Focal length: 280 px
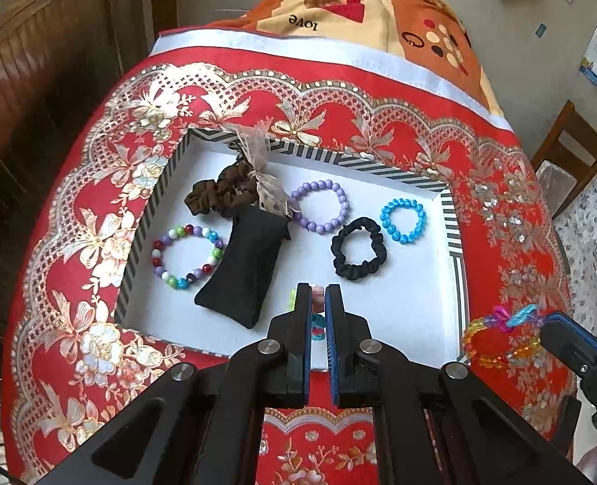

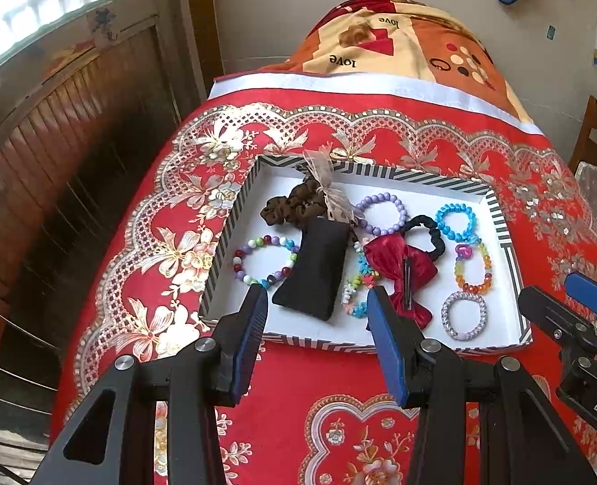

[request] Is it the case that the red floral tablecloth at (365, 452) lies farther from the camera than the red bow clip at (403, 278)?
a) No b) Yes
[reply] a
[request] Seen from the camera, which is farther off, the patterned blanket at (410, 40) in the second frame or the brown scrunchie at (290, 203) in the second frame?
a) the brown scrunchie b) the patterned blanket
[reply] b
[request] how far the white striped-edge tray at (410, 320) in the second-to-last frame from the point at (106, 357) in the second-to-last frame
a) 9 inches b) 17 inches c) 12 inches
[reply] c
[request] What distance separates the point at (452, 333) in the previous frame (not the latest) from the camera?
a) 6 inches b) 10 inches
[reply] b
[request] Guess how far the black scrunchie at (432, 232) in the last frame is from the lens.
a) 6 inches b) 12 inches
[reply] b
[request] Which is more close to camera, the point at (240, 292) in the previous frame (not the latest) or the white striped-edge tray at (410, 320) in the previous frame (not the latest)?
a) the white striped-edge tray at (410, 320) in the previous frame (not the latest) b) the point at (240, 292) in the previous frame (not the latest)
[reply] b
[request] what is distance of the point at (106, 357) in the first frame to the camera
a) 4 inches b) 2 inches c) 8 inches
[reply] c
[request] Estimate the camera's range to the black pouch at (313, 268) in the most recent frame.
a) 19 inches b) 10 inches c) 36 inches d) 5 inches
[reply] b
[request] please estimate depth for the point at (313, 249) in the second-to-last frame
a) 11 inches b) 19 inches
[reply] a
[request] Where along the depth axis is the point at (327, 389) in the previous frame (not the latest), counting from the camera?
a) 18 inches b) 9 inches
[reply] b
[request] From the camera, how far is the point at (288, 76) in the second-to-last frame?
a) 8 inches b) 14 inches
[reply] b
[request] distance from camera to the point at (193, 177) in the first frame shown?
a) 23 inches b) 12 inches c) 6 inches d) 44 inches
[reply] b
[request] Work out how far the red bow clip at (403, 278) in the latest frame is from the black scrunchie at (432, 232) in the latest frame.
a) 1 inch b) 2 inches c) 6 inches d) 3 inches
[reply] d
